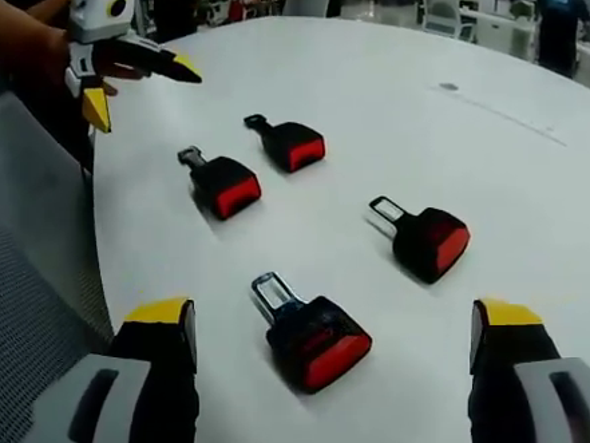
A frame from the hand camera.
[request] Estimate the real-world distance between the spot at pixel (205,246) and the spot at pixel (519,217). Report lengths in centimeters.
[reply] roughly 31 cm
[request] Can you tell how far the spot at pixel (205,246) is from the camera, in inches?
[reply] roughly 10 in
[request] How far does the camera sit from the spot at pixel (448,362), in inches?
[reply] roughly 6 in
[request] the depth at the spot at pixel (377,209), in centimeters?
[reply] roughly 25 cm
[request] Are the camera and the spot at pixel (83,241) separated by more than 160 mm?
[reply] yep
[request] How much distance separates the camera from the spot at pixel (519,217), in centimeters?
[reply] roughly 22 cm
